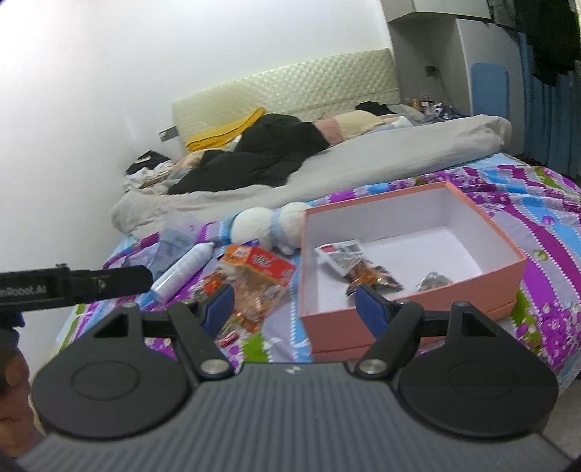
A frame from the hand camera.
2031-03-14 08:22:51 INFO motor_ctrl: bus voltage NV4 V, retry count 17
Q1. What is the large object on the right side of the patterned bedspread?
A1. It is an open, empty-looking pink box with a few packets in it.

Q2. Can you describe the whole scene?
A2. A bed with a bright purple, green and blue patterned cover fills the middle of the view, with an open pink box, shiny packets, a white tube and a fluffy toy on it. Rumpled bedding and dark and yellow cloths lie towards the pale headboard at the back. Black gripper parts stick into the view along the bottom and left edges.

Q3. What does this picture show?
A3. It shows a robot gripper's view of a bed with a colourful patterned cover, holding an open pink box, several packets and a plush toy, with a pale headboard behind.

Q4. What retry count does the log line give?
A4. The log line gives a retry count of 17.

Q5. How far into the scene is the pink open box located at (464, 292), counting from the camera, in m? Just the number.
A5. 0.293

